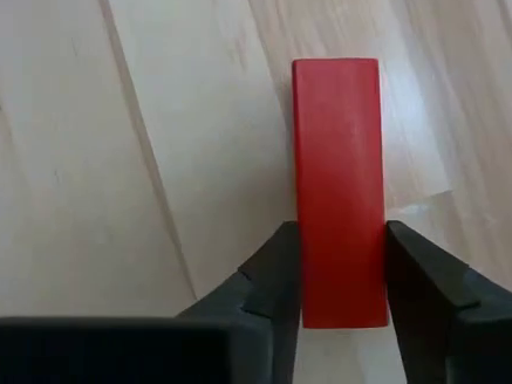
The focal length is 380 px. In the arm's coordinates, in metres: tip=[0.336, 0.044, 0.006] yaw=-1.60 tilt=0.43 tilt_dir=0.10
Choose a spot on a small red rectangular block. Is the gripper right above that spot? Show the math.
Small red rectangular block: pixel (336, 185)
Going straight down, the gripper lands at: (334, 239)
Error right in the picture ~ 0.001 m
Error up in the picture ~ 0.015 m
Picture right, in the arm's axes = (cos(yaw), sin(yaw)) = (cos(-1.60), sin(-1.60)) = (-0.029, -1.000)
Picture up, in the arm's axes = (-sin(yaw), cos(yaw)) = (1.000, -0.029)
Move = error right * picture right + error up * picture up = 0.001 * (-0.029, -1.000) + 0.015 * (1.000, -0.029) = (0.015, -0.001) m
New position = tip + move = (0.336, 0.044) + (0.015, -0.001) = (0.351, 0.043) m
Length of the move = sqrt(0.015**2 + (-0.001)**2) = 0.015 m
Lined up (within 0.02 m)? 0.015 < 0.02, so yes
